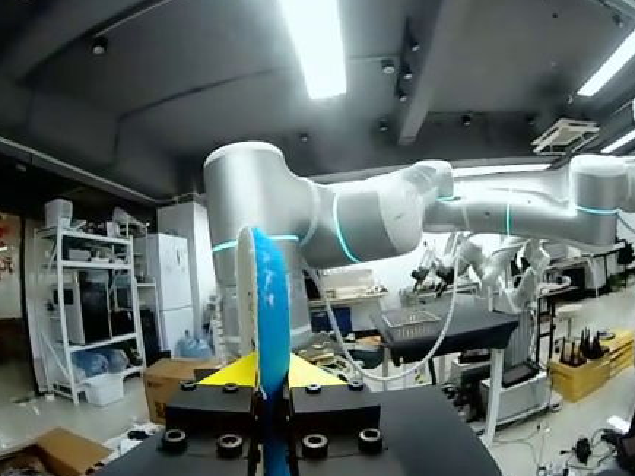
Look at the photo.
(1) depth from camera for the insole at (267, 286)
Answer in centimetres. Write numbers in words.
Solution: Ten centimetres.
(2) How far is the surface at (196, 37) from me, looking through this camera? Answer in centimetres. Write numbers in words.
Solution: Two hundred thirty-three centimetres.
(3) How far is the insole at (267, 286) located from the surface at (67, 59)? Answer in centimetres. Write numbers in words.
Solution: Three hundred forty-six centimetres.
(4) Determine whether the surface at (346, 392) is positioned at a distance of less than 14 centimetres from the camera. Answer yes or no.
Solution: Yes.
